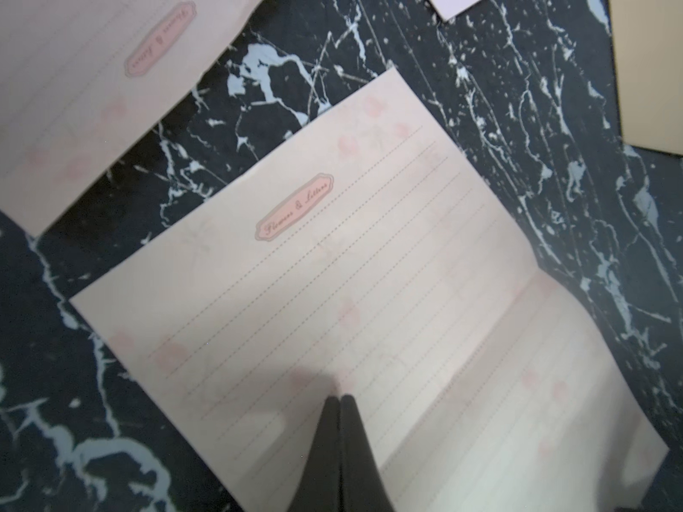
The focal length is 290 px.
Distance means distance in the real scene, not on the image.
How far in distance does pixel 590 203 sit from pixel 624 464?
110mm

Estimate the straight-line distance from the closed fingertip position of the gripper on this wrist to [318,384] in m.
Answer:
0.01

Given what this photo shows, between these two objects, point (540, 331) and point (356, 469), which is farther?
point (540, 331)

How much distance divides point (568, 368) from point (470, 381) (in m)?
0.05

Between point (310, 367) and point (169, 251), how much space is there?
0.190 ft

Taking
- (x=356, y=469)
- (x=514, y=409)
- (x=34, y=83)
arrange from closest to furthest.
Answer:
1. (x=356, y=469)
2. (x=34, y=83)
3. (x=514, y=409)

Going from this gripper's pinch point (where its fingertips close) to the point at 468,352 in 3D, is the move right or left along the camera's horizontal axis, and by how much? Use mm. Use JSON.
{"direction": "right", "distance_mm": 50}

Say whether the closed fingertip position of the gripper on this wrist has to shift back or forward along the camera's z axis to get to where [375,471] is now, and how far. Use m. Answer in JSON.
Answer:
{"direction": "back", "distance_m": 0.031}

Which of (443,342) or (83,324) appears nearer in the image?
(83,324)

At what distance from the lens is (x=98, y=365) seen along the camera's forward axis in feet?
0.28

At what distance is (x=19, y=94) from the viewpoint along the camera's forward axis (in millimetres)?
85

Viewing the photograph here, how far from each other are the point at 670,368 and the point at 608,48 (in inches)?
6.23

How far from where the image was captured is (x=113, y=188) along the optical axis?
89mm

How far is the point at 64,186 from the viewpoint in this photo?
0.282 ft

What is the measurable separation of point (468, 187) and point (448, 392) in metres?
0.08

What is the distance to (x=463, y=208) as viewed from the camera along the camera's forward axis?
12.0cm

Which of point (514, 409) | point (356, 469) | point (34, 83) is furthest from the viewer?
point (514, 409)

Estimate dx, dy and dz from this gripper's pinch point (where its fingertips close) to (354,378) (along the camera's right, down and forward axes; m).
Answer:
(0.004, -0.008, 0.006)

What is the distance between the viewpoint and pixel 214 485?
0.292 feet

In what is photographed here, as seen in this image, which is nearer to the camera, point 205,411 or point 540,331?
point 205,411

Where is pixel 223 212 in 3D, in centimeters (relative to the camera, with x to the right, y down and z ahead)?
(-4.0, -1.4, 9.6)

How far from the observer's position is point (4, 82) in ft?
0.28

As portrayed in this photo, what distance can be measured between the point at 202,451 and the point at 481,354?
10.3 cm

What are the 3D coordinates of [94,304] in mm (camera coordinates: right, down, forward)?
(-73, 13, 85)

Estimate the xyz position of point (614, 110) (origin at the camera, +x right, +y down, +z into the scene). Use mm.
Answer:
(144, -72, 149)

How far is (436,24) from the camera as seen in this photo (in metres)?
0.13

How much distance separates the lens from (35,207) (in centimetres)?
8.4
